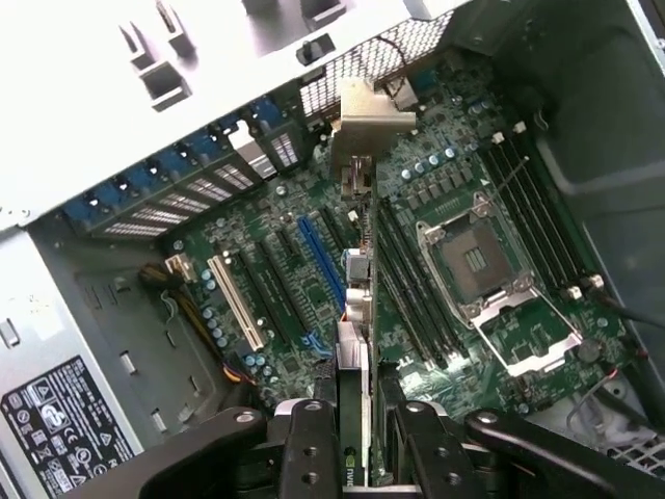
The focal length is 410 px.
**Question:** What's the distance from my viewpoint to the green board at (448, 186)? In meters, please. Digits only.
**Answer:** 0.346

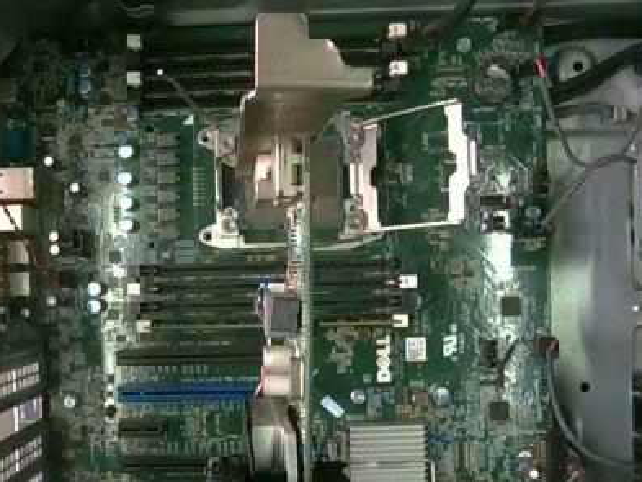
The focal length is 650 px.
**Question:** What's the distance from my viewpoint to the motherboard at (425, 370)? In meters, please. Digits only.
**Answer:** 0.365

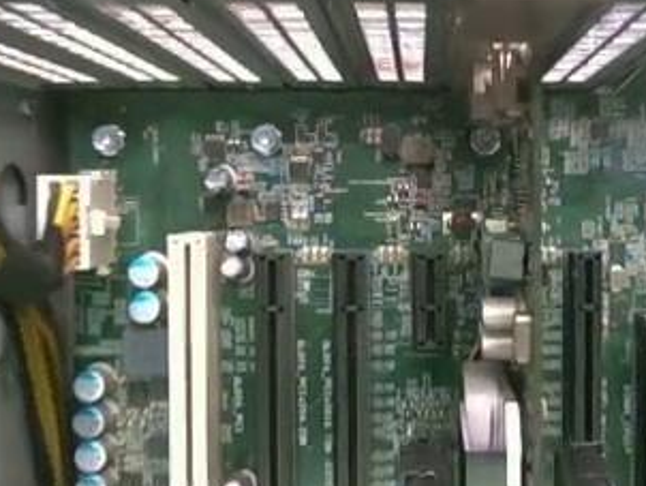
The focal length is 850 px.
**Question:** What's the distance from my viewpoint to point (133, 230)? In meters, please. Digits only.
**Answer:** 0.233

